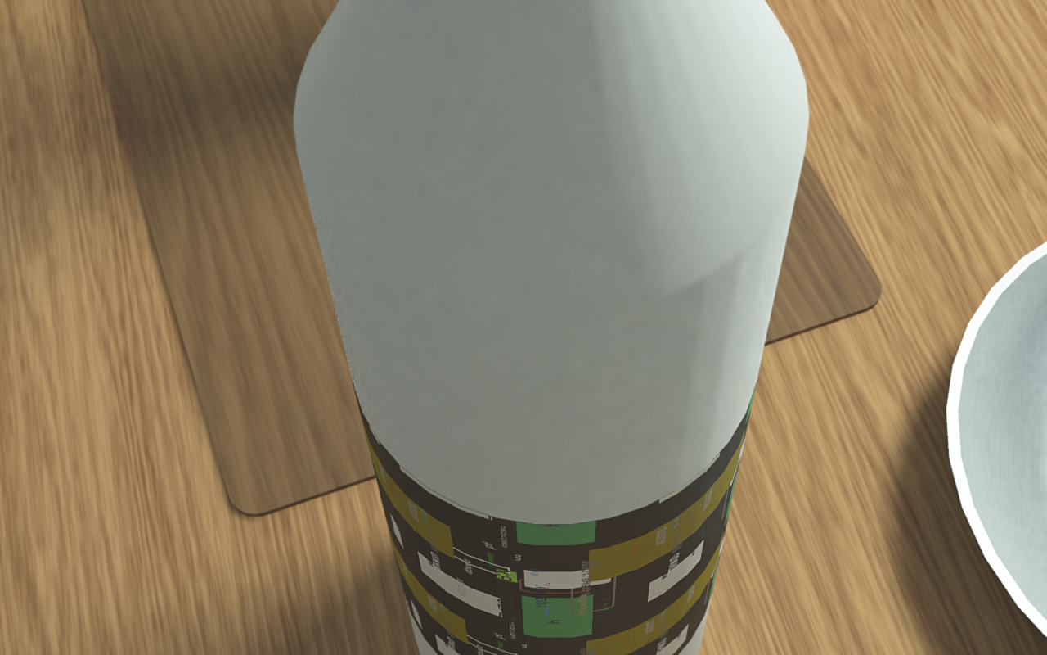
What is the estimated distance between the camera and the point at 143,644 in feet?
1.488

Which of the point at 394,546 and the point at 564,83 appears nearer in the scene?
the point at 564,83

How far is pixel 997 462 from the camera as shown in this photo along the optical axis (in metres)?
0.458

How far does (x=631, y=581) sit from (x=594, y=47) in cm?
15.5

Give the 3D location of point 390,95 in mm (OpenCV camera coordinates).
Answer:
(-20, -35, 229)

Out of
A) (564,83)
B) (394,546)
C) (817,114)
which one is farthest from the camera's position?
(817,114)

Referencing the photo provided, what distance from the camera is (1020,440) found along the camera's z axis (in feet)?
1.537

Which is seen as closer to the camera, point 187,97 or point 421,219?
point 421,219

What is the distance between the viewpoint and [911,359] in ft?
1.636

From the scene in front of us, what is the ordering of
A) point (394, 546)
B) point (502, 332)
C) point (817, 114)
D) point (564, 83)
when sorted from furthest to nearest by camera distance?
point (817, 114), point (394, 546), point (502, 332), point (564, 83)

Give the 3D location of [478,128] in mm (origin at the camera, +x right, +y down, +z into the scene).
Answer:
(-7, -29, 222)

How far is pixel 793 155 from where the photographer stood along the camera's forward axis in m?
0.248

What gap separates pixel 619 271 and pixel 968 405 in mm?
253

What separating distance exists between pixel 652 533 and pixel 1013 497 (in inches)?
7.25

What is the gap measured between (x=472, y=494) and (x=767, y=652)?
182 millimetres

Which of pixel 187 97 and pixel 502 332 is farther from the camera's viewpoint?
pixel 187 97

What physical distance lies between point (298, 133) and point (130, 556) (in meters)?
0.252

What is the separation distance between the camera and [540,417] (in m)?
0.264

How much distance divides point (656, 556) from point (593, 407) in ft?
0.257

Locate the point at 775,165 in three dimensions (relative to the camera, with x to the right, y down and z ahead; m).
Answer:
(0.041, -0.026, 0.244)

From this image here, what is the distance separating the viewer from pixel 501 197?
0.744 ft

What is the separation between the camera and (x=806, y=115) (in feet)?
0.837

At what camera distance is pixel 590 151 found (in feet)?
0.730
